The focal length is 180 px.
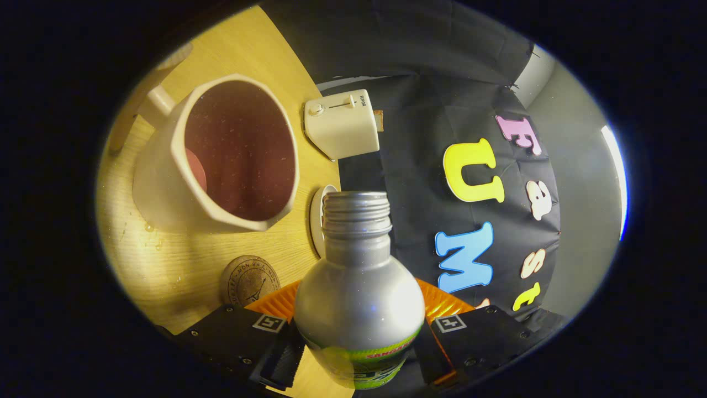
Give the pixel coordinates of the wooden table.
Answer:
[193, 265]

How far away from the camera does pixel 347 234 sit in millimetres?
76

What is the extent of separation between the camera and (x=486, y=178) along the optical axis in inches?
25.48

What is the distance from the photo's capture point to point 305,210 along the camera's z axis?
12.55 inches

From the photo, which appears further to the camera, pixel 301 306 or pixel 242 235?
pixel 242 235

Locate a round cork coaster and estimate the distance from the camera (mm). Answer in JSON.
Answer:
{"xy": [248, 279], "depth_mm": 149}

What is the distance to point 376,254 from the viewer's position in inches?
3.12

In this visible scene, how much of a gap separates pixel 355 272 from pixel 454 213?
2.256 ft

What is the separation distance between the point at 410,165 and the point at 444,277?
545mm

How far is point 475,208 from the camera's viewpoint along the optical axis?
2.104 feet

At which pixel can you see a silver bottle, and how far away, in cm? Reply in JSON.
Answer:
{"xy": [359, 287], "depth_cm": 7.1}

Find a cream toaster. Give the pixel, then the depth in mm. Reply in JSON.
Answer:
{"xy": [342, 124], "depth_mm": 344}

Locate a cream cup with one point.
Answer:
(221, 155)

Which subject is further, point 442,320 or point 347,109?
point 347,109

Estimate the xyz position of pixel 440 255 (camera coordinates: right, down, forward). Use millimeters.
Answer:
(322, 221, 639)

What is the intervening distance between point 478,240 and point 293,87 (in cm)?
88.9

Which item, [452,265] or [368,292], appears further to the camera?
[452,265]

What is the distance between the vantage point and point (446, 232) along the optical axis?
64.6 centimetres

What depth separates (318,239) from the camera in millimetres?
311

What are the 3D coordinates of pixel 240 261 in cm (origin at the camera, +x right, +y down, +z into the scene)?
(-12.0, 6.5, 14.8)

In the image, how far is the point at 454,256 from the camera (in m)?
0.63

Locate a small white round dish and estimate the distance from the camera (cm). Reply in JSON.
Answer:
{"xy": [317, 218], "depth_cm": 31.7}

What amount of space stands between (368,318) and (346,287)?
0.02 meters
